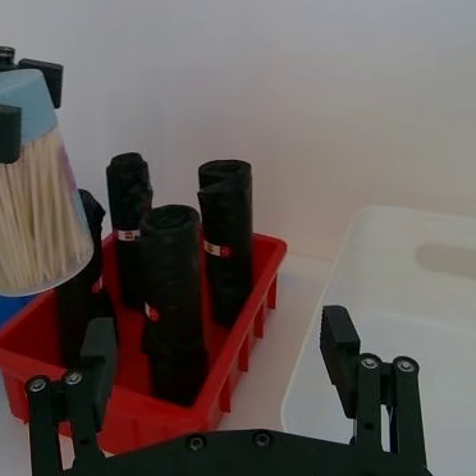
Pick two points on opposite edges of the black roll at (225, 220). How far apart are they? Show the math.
Physical size ≈ 15.7 cm
Edge pixels: (224, 160), (228, 325)
Size in pixels = √((228 - 224)² + (325 - 160)²) = 165 px
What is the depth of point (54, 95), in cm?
22.1
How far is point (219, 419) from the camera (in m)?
0.386
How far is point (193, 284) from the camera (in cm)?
36.5
